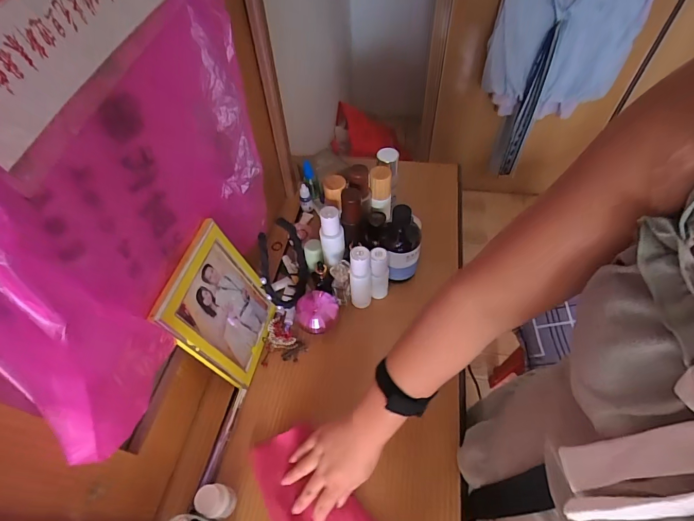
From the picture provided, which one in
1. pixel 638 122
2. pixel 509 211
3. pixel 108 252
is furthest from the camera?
pixel 509 211

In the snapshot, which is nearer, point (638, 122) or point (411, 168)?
point (638, 122)

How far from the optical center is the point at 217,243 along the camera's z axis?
0.55 metres

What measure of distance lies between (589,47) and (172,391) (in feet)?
4.42

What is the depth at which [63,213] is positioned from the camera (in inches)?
12.59

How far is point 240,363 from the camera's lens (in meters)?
0.58

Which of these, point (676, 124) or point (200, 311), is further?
point (200, 311)

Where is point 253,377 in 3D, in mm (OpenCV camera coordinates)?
(-152, 191, 609)

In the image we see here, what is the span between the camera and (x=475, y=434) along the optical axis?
49.4cm

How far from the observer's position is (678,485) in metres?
0.18

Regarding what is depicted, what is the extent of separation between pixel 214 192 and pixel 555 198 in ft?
1.52

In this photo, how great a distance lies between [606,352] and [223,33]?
48.9 centimetres

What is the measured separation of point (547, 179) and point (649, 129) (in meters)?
1.42

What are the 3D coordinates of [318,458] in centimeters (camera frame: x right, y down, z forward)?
(-3.6, 25.1, 47.5)

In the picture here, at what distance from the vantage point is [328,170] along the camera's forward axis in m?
0.85

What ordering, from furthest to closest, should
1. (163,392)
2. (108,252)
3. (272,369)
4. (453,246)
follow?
1. (453,246)
2. (272,369)
3. (163,392)
4. (108,252)

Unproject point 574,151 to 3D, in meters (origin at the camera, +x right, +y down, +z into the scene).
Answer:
(0.848, -0.407, 1.393)

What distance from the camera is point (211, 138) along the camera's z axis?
517 mm

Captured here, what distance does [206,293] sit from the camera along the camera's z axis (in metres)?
0.53

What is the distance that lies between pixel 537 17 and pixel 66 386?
1.36m

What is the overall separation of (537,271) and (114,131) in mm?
413

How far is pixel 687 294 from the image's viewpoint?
0.20 meters

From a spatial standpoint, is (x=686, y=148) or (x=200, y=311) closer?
(x=686, y=148)
